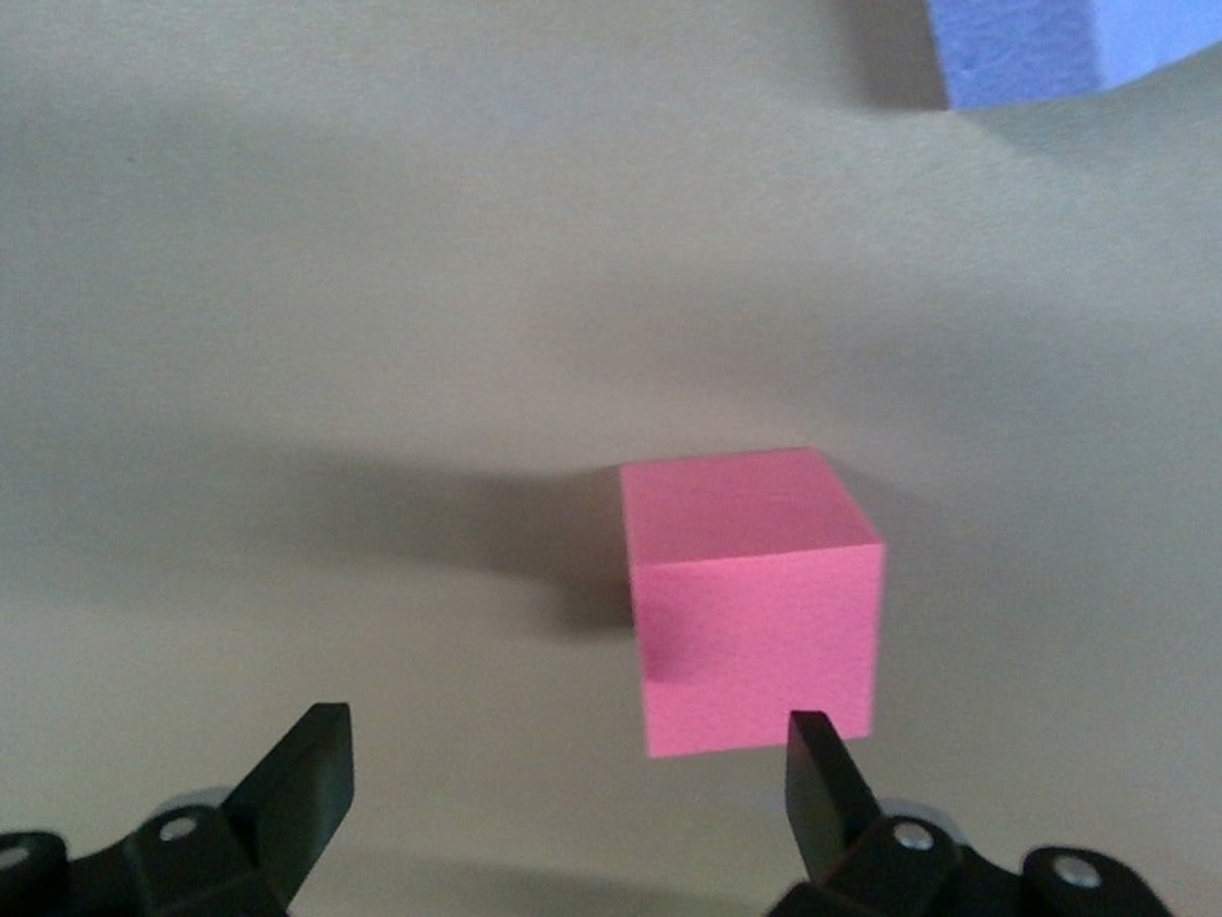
What's the z-distance of the block located at (753, 549) from the camera? Answer in a sentence. -> The block located at (753, 549) sits 6.9 inches from the camera.
the block located at (753, 549), width
Answer in a sentence. -> Measured across, the block located at (753, 549) comes to 2.3 inches.
